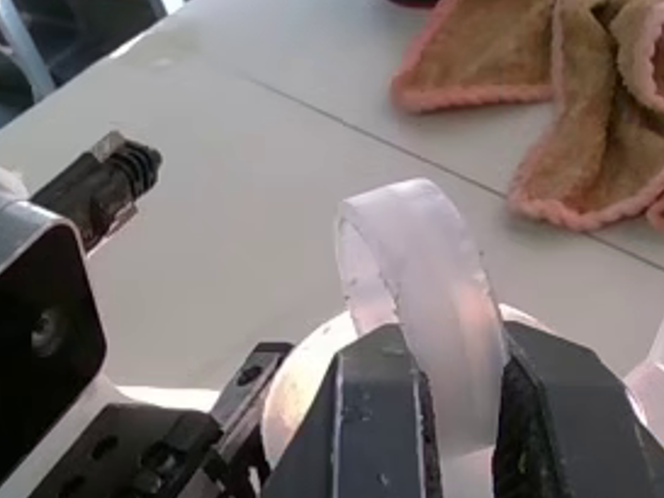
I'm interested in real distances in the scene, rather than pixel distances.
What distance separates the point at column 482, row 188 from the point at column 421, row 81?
105 mm
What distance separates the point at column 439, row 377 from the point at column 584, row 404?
16 mm
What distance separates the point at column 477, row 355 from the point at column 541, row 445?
18 mm
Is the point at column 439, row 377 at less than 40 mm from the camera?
no
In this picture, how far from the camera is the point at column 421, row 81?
572 mm
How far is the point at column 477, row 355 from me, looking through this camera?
90 mm
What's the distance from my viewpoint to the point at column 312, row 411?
76 mm
